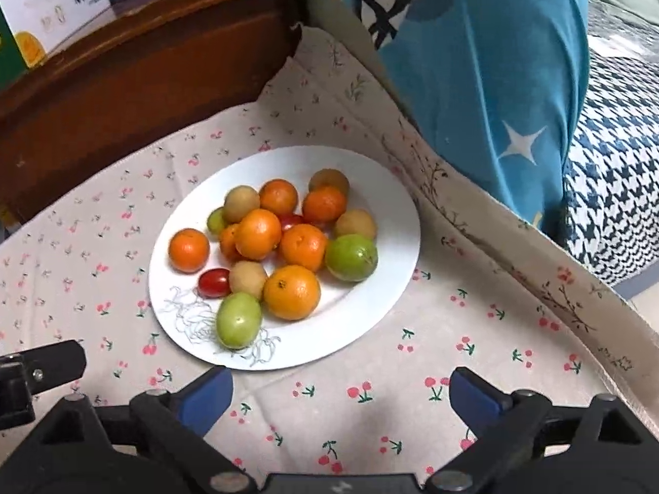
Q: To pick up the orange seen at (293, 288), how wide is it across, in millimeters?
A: The true width of the orange seen at (293, 288) is 35 millimetres.
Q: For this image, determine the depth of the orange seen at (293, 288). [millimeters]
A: By my estimate, the orange seen at (293, 288) is 219 millimetres from the camera.
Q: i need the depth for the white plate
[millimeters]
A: Along the camera's viewing axis, the white plate is 226 millimetres out.
